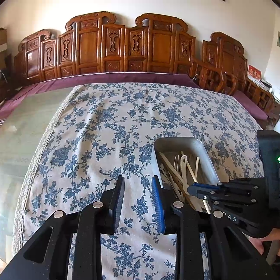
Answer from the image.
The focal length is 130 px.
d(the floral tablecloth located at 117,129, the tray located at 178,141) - 18.2 cm
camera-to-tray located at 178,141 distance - 30.8 cm
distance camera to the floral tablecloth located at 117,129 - 38.7 cm
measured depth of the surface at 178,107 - 50.3 cm
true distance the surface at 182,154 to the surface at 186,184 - 9.1 cm
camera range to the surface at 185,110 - 49.6 cm
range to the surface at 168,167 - 28.9 cm
